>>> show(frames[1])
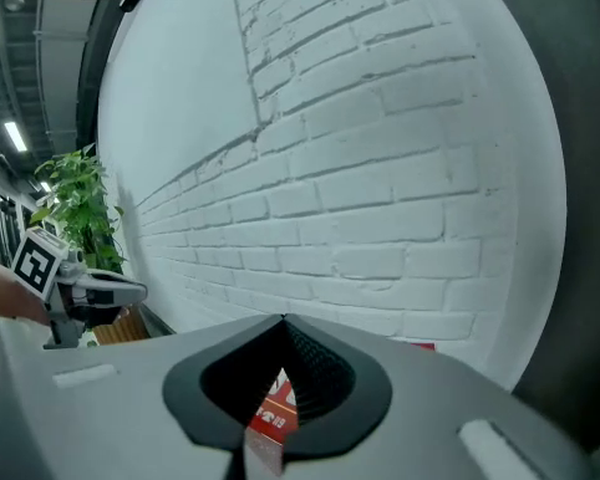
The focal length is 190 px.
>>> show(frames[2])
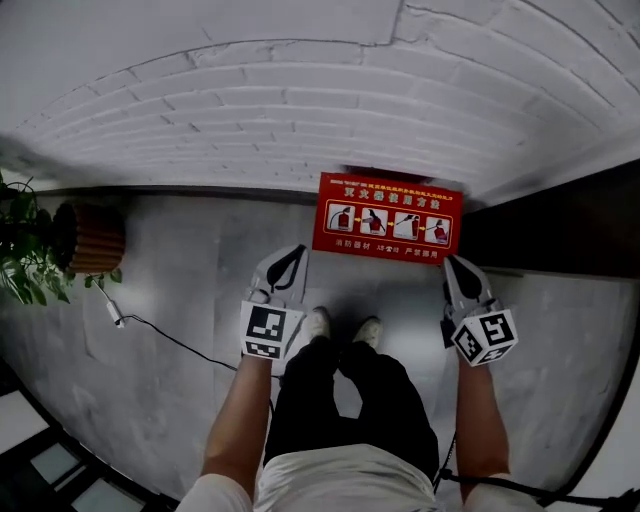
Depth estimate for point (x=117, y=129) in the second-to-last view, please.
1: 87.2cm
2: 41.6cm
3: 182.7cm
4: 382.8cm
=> 1: 87.2cm
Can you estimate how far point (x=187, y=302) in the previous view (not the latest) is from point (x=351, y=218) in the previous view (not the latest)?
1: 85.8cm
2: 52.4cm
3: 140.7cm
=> 1: 85.8cm
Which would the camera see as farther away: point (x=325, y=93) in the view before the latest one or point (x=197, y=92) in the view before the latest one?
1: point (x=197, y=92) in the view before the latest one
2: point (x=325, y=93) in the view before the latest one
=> 1: point (x=197, y=92) in the view before the latest one
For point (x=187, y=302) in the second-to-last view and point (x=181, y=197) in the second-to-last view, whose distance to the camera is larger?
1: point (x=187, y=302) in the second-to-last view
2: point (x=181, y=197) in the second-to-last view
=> 1: point (x=187, y=302) in the second-to-last view
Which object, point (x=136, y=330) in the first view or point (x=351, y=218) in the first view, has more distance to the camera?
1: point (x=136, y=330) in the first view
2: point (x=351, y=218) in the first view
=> 1: point (x=136, y=330) in the first view
